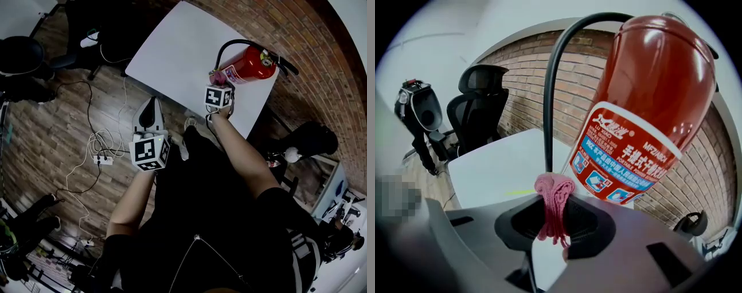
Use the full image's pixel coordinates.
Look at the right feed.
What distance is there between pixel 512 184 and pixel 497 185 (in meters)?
0.05

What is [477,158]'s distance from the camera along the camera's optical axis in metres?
0.31

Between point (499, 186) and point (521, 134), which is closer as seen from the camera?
point (499, 186)

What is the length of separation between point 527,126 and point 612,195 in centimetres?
78.1

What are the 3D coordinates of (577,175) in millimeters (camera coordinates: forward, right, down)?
(102, 26, 29)

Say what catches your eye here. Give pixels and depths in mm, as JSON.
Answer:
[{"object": "bunched pink cloth", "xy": [554, 200], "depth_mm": 93}, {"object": "hose", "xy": [550, 86], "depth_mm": 106}]

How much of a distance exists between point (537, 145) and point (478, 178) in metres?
0.33

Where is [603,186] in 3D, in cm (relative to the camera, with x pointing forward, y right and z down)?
(7.3, 4.5, 3.4)

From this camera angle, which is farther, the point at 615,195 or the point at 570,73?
the point at 570,73

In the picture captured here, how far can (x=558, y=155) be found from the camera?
1.551ft

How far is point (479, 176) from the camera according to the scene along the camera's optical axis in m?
0.26

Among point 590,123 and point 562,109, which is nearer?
point 590,123

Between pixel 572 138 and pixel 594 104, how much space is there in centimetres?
47.8

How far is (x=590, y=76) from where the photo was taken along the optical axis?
0.35 m

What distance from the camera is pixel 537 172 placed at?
352mm

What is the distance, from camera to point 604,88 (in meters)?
0.06

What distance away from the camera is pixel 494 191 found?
0.24 m

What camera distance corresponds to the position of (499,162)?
338 millimetres
